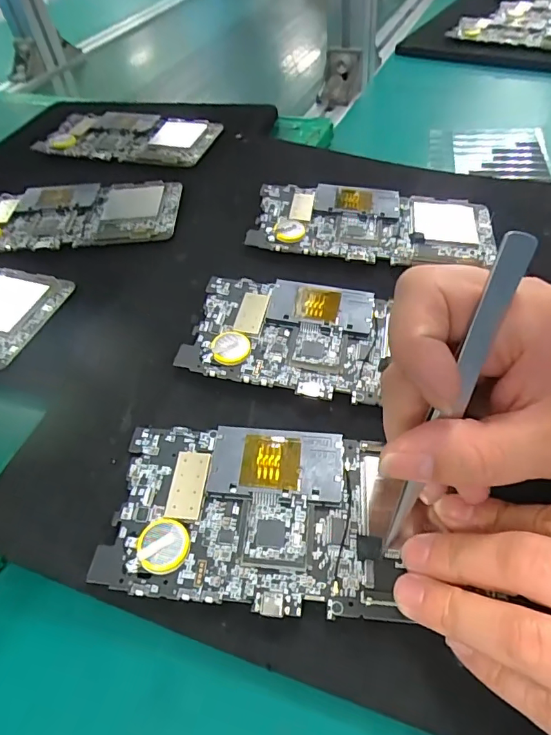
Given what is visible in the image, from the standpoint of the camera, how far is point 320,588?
0.587 feet

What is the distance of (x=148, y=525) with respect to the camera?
193mm

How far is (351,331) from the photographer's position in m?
0.256

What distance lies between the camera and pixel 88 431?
0.224 m

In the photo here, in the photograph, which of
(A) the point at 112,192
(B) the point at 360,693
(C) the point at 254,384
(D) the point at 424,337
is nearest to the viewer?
(D) the point at 424,337

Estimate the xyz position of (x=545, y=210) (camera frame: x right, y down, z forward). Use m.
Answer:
(0.184, -0.107, 0.323)

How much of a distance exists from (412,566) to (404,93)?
0.481 metres

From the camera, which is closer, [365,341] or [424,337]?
[424,337]

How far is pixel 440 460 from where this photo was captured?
14.9 centimetres

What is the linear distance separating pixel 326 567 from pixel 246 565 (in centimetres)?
3.1

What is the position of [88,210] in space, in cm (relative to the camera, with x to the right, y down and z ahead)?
(-13.1, -10.9, 33.1)

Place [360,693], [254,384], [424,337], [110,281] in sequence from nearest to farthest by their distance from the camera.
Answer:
[424,337] < [360,693] < [254,384] < [110,281]

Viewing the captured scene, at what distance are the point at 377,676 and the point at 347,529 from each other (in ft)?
0.165

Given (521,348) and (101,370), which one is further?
(101,370)

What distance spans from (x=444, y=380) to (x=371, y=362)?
0.102 m

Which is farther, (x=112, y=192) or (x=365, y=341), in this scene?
(x=112, y=192)

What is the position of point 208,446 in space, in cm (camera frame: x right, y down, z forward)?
(-3.1, 3.6, 21.7)

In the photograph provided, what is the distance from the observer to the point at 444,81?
502 mm

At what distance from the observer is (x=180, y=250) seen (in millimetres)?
306

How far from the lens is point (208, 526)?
19.4cm

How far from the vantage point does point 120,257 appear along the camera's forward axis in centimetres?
30.3

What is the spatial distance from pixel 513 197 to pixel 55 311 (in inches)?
12.47

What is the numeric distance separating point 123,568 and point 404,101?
485 millimetres
